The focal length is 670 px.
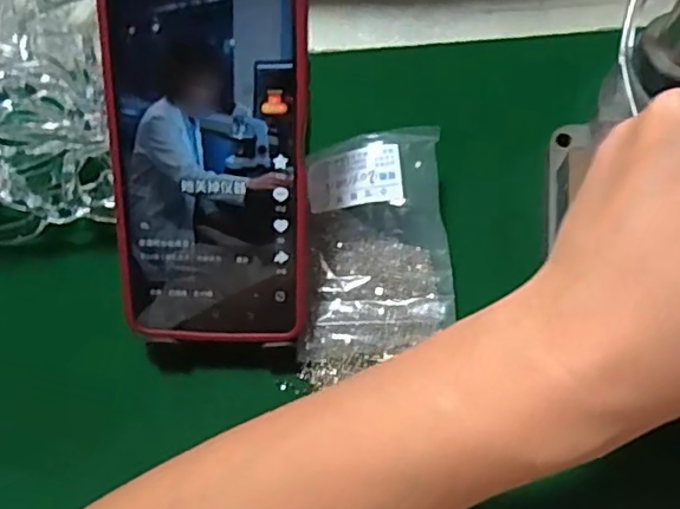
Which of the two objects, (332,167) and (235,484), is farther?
(332,167)

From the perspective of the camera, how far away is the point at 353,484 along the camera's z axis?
0.187 meters

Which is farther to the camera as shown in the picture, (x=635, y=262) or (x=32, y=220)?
(x=32, y=220)

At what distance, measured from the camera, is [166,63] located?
27.4 centimetres

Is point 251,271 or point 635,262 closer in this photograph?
point 635,262

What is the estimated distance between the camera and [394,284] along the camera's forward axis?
320 mm

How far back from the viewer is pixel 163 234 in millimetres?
293

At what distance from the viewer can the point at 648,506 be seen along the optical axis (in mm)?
273

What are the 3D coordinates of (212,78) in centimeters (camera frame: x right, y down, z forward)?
(-5.1, -7.0, 27.5)

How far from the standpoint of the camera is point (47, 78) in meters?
0.336

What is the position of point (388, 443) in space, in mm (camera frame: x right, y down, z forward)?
(14, 54, 187)

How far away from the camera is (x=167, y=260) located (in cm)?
29.6

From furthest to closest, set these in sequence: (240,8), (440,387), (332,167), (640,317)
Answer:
1. (332,167)
2. (240,8)
3. (440,387)
4. (640,317)

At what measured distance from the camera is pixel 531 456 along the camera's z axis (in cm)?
17.9

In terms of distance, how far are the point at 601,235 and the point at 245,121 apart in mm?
153

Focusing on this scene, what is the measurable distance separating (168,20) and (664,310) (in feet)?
0.689

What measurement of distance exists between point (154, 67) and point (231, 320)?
0.363ft

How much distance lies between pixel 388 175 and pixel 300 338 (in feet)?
0.287

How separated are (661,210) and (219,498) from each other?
15.0 cm

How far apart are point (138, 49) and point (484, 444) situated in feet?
0.663

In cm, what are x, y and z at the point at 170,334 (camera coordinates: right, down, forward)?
(-7.6, 3.7, 30.5)

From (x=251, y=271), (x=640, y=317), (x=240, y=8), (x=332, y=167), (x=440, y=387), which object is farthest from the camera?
(x=332, y=167)

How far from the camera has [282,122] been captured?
0.912ft
